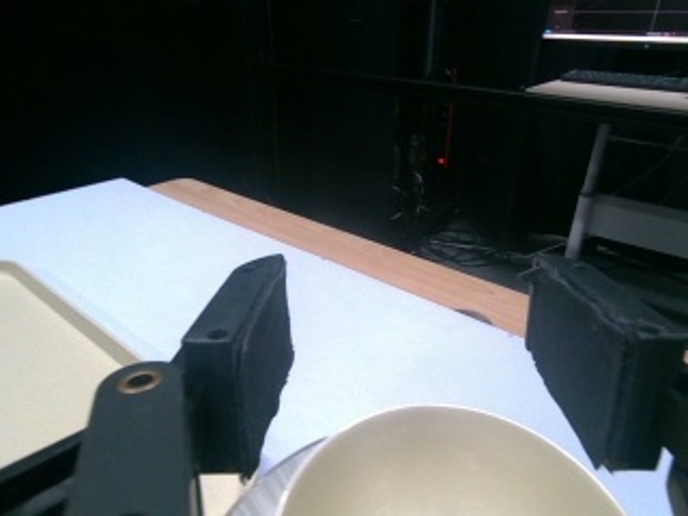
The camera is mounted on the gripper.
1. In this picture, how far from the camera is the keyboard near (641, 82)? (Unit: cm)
About 116.6 cm.
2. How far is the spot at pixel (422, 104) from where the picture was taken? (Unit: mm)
About 1950 mm.
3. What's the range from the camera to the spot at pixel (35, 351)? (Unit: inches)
About 13.6 in.
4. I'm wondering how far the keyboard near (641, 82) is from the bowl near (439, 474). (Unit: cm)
About 133.1 cm.
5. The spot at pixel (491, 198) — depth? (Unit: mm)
About 1810 mm.
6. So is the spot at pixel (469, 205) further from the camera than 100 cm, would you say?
Yes.
